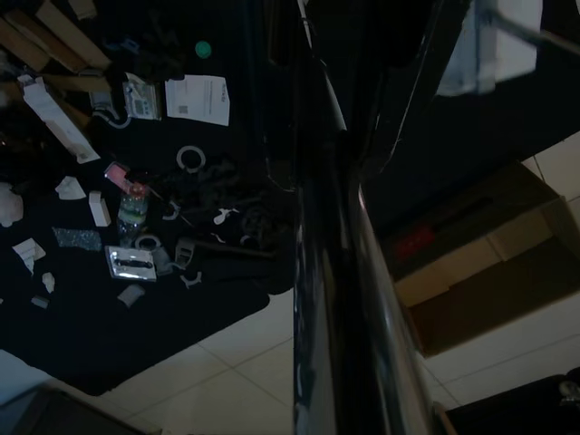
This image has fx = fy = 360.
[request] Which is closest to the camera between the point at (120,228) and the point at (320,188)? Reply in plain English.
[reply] Of the two, the point at (120,228) and the point at (320,188), the one nearest the camera is the point at (320,188).
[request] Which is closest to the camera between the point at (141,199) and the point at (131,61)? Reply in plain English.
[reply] Of the two, the point at (141,199) and the point at (131,61), the one nearest the camera is the point at (131,61).
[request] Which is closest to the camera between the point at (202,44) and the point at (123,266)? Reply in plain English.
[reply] Of the two, the point at (202,44) and the point at (123,266), the one nearest the camera is the point at (202,44).
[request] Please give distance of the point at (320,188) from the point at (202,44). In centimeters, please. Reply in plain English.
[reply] A string stretched from the point at (320,188) to the point at (202,44) would measure 72.4 cm.
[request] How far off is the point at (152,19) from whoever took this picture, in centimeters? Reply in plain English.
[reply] The point at (152,19) sits 65.6 cm from the camera.
